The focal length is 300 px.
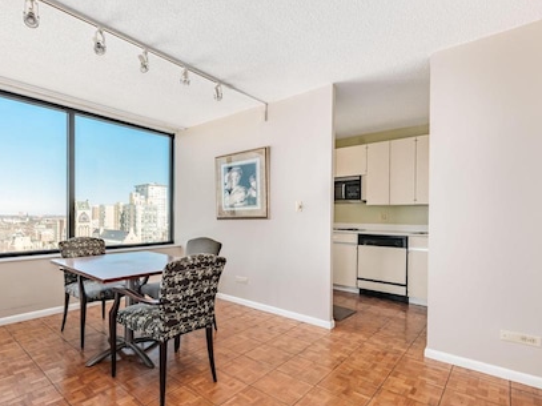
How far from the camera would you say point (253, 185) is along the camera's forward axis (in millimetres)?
3919

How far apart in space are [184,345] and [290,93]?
9.54ft

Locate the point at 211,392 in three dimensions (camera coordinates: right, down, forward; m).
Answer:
(-0.42, 1.29, 1.96)

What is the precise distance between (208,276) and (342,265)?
11.1 ft

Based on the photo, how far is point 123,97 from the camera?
3400mm

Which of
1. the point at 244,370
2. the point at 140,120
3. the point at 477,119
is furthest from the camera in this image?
the point at 140,120

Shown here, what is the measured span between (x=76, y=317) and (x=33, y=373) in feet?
4.09

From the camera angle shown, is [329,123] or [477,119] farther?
[329,123]

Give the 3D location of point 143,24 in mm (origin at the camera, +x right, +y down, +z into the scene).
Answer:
(-936, -1273, 2109)

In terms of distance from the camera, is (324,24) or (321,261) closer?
(324,24)

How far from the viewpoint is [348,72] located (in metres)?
3.17

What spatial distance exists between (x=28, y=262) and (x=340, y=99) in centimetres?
403

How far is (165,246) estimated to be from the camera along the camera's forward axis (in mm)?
4526

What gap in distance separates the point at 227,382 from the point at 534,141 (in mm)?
2713

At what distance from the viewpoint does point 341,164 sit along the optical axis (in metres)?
5.38

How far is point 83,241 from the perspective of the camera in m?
2.90

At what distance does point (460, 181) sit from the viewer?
2.73m

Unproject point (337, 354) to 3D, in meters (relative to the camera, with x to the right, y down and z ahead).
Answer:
(0.53, 1.32, 2.72)

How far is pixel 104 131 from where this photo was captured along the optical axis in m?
3.91

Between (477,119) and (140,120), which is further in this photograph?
(140,120)

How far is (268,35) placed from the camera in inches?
95.0

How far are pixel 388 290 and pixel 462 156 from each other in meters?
2.45

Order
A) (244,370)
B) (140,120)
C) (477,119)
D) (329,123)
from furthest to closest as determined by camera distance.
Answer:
1. (140,120)
2. (329,123)
3. (477,119)
4. (244,370)
